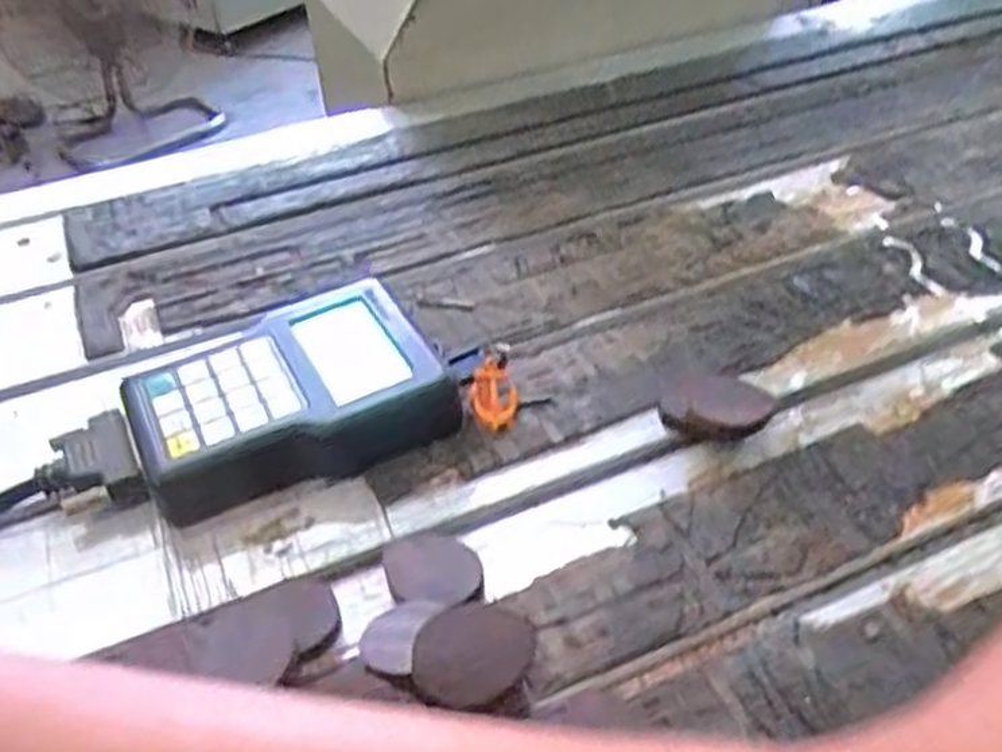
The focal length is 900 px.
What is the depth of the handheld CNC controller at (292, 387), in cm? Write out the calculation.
Edges: (145, 480), (454, 370)
Physical span ≈ 16.5 cm
Apparent span = √((454 − 145)² + (480 − 370)²) = 328 px
Distance from the camera = focal length × physical span / apparent span = 900 × 16.5 / 328 = 45.3 cm
